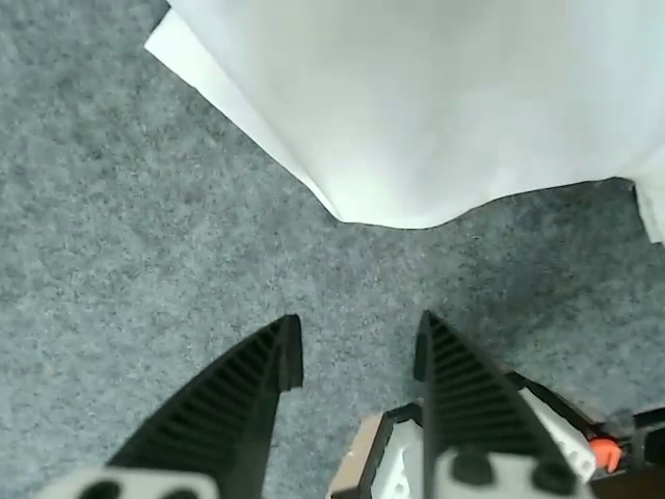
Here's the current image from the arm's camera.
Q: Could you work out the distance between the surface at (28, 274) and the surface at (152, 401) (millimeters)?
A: 76
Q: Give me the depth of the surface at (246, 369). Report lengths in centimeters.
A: 10.7
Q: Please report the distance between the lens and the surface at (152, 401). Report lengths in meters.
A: 0.214
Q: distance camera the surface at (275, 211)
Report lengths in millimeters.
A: 176
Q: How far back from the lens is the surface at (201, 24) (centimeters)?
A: 14.6
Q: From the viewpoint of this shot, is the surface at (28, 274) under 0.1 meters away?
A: nope
